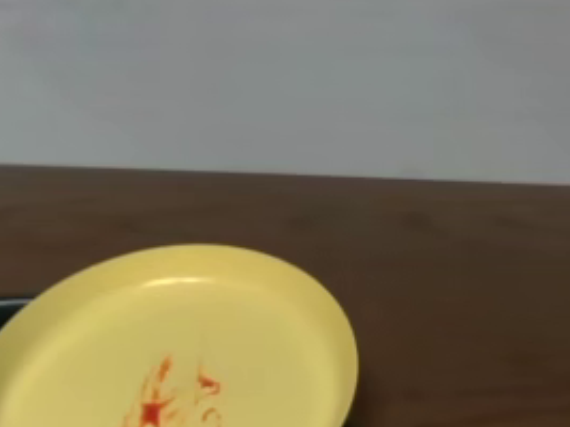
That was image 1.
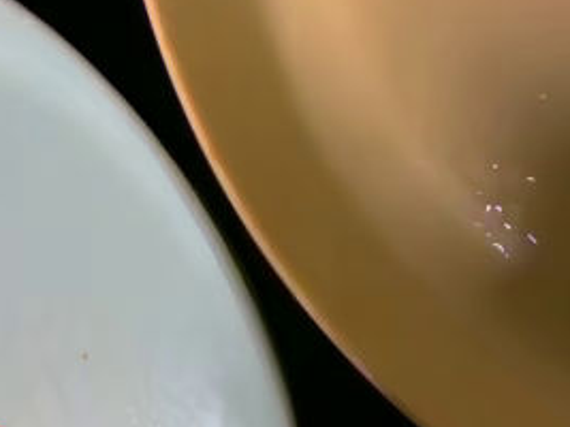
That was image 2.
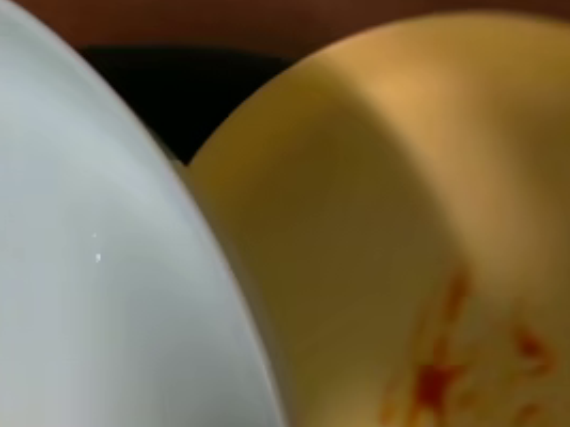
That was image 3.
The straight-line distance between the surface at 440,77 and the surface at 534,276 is 6.2 cm.
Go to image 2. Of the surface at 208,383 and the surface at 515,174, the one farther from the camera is the surface at 208,383.
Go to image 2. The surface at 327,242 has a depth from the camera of 8.4 cm.
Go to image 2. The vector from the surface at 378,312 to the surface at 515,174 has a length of 2.3 cm.
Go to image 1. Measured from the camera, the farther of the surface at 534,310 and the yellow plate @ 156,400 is the surface at 534,310.
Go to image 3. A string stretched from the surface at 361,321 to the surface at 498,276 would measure 4.1 cm.
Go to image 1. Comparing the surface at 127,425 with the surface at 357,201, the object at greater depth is the surface at 357,201.
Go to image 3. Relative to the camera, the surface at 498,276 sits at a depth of 19.6 cm.
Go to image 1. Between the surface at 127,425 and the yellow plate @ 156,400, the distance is 1.8 cm.
